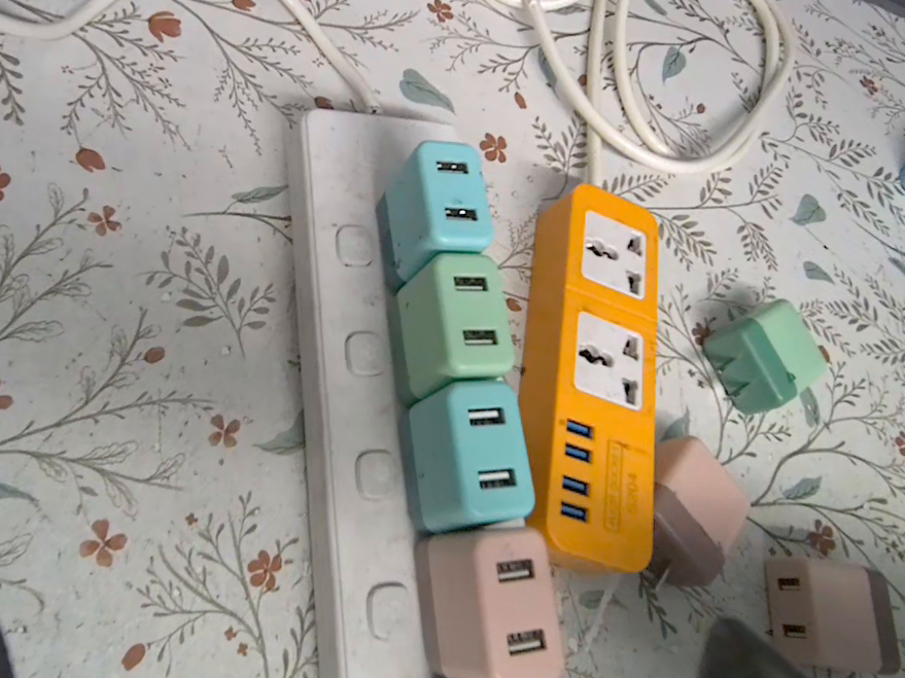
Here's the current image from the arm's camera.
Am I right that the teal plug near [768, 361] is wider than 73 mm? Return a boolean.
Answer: False
